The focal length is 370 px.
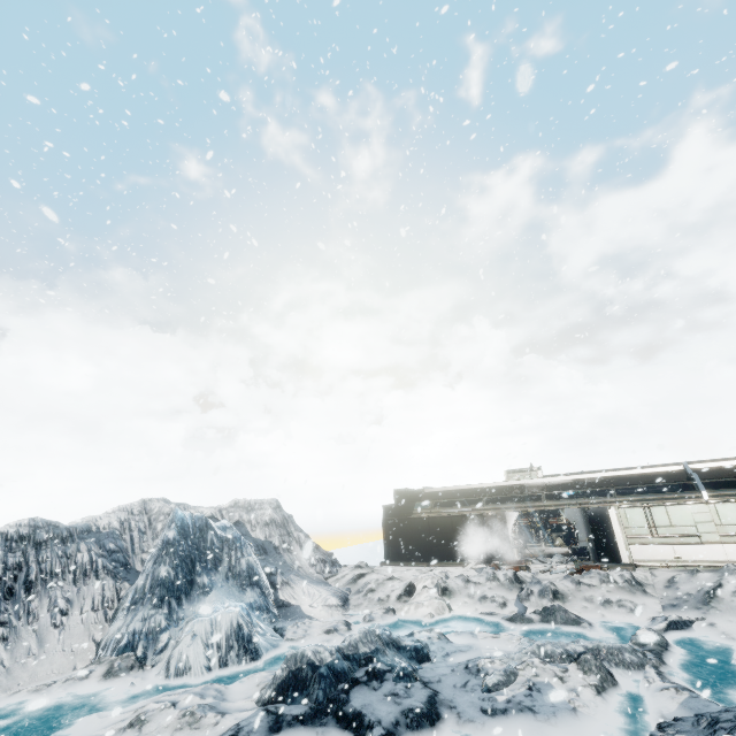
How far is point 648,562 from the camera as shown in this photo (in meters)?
18.0

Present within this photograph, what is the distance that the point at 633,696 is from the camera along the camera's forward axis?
922 cm

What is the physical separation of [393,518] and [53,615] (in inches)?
715

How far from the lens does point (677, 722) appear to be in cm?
734

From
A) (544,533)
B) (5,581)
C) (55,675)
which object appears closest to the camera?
(55,675)

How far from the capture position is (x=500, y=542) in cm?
2164

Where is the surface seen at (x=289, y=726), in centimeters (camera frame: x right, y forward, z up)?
(-181, 846, -824)

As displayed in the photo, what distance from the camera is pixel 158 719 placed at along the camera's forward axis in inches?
356

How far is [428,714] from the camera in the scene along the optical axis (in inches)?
327

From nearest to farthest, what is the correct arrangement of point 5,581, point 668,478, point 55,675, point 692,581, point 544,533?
point 55,675 < point 5,581 < point 692,581 < point 668,478 < point 544,533

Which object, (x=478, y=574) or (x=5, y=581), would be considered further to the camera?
(x=478, y=574)

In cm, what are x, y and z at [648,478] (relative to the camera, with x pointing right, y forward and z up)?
(1579, 2075, -626)

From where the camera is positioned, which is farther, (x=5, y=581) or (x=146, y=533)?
(x=146, y=533)

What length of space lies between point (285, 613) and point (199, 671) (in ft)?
20.1

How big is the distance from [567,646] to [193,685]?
1146 centimetres

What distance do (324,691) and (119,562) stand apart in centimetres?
1409

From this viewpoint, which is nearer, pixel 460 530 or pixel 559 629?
pixel 559 629

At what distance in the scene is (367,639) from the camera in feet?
36.0

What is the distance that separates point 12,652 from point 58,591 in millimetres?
2523

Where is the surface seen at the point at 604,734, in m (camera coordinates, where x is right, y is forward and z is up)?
(4.95, 7.71, -7.67)

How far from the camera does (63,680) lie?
1180 cm

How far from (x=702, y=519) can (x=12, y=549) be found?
30.6m

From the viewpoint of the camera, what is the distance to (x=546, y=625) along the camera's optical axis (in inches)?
553
